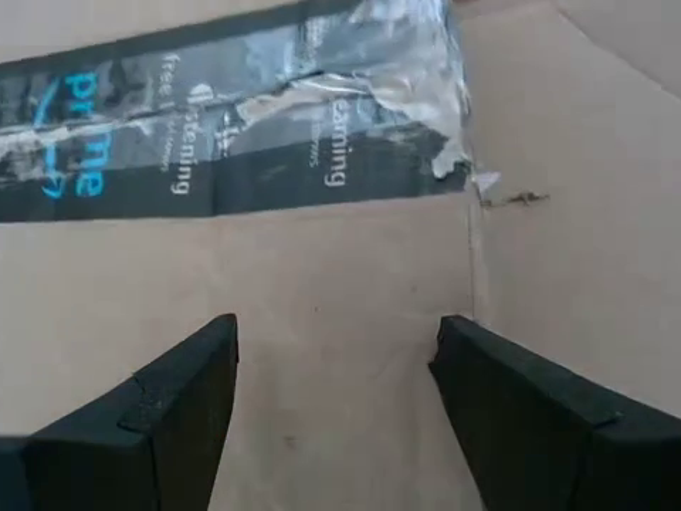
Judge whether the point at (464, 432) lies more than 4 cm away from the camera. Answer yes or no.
yes

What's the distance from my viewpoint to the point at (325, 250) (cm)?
12.2

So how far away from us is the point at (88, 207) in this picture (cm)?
14.0

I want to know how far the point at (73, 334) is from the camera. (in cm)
13.0

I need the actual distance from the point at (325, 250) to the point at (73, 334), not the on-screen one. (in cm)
8.0

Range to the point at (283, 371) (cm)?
11.6

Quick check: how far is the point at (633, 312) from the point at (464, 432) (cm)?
6.4

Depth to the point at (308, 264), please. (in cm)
12.2

